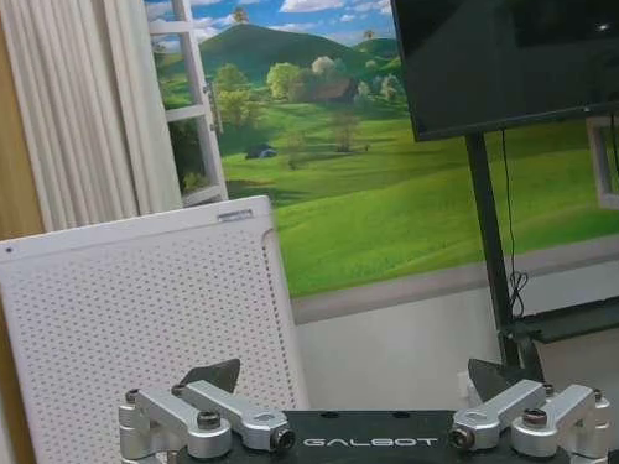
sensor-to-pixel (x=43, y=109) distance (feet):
4
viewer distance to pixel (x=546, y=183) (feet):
5
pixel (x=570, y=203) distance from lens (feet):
5
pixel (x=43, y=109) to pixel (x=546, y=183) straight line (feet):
5
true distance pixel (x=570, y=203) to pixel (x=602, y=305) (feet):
1
